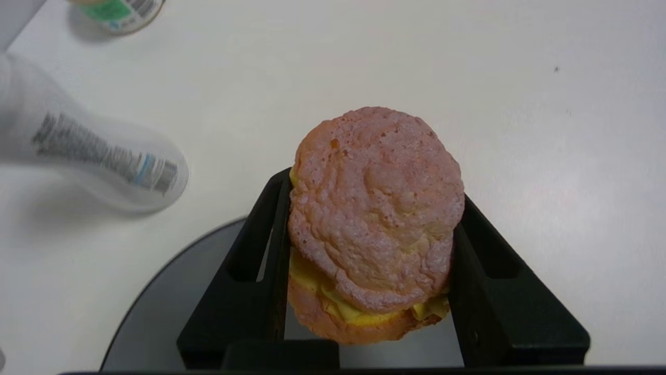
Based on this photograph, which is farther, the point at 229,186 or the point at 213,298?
the point at 229,186

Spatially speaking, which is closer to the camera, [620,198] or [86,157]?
[86,157]

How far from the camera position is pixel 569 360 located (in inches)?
2.49

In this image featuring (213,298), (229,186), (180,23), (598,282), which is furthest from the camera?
(180,23)

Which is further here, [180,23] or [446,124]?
[180,23]

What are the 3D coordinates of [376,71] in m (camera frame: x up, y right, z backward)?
(0.078, 0.033, -0.230)

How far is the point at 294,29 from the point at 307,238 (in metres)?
0.208

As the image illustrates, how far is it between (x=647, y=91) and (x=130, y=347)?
1.105 feet

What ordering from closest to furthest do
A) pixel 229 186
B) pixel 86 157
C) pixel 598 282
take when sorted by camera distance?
pixel 86 157 < pixel 598 282 < pixel 229 186

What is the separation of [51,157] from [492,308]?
0.164 m

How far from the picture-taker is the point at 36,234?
0.794 feet

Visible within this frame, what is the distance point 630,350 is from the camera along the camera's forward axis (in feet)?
0.556

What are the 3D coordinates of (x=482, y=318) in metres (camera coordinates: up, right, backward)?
(-0.029, 0.034, -0.073)

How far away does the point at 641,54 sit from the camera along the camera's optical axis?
0.667ft

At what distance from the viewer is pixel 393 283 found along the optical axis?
0.283 feet

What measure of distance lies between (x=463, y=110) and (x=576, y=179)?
0.075 m

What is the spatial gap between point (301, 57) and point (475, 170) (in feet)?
0.471

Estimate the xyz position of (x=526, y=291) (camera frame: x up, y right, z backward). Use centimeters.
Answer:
(-2.3, 4.3, -7.2)

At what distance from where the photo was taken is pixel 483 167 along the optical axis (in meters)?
0.203

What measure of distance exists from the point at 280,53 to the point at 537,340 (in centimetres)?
23.7

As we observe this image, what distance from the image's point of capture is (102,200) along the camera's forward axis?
0.241 metres

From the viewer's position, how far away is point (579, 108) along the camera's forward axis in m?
0.202

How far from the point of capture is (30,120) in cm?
11.7
